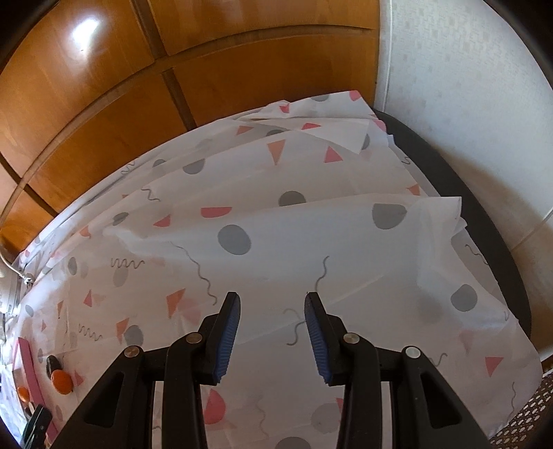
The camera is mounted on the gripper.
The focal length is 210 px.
What's the depth to point (180,224)? Roughly is fine.
22 cm.

Estimate depth: point (98,164). Roughly is fine.
It's 27 cm away.

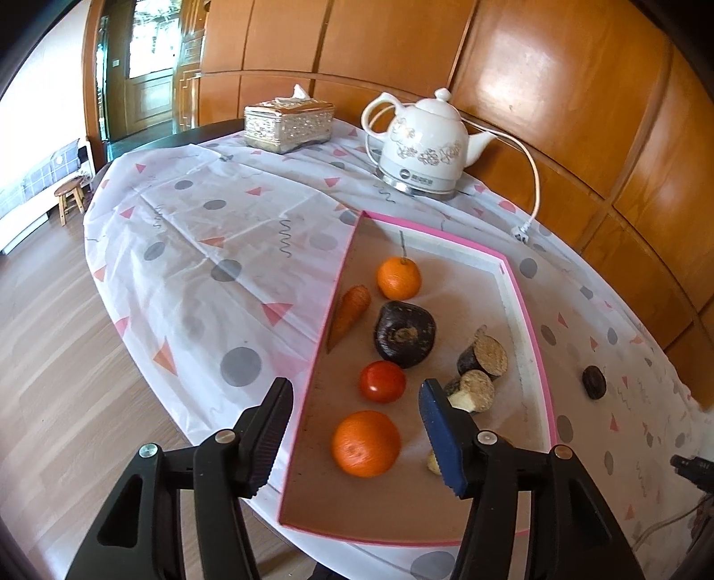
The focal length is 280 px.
What's the depth to the tomato at pixel (382,381)? Roughly is fine.
17 cm.

Estimate depth: the tissue box at pixel (288,125). Roughly is fine.
It's 43 cm away.

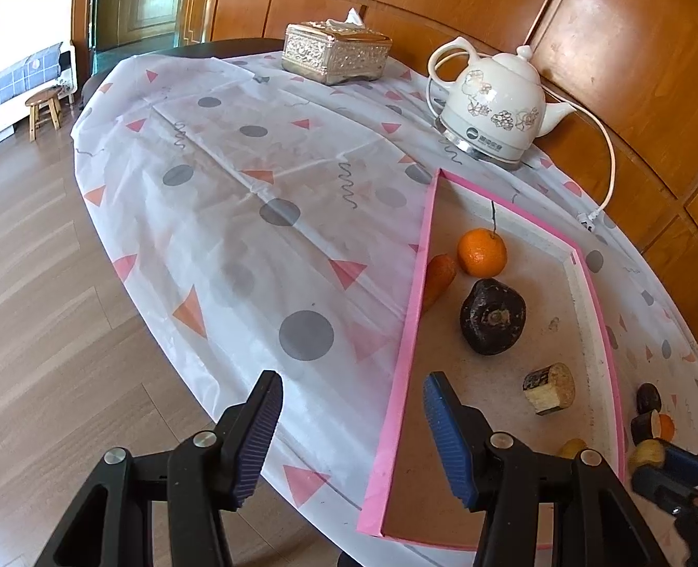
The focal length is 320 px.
What's the depth to point (299,171)? Roughly is fine.
27 cm.

Estimate depth: the shiny patterned tissue box at pixel (336,52). Roughly is fine.
It's 41 cm away.

